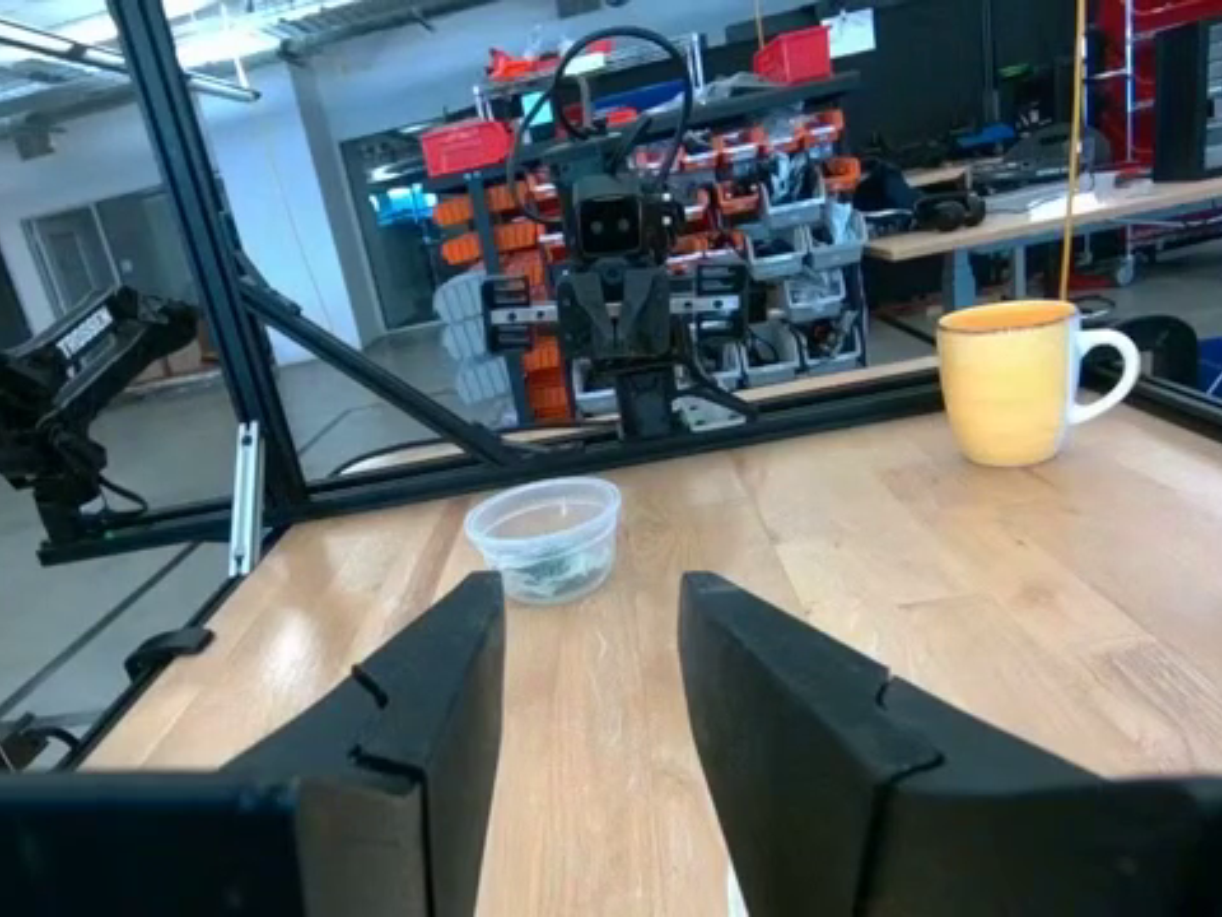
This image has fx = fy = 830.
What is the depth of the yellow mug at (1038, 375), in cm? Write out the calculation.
Actual size ≈ 11.0 cm
Edges: (1038, 301), (1038, 462)
Size in pixels = 462 - 301 = 161 px
Distance = focal length * actual size / size in pixels = 830 * 11.0 / 161 = 56.7 cm
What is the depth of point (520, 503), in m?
0.595
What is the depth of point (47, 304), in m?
5.213
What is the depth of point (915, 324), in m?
3.550
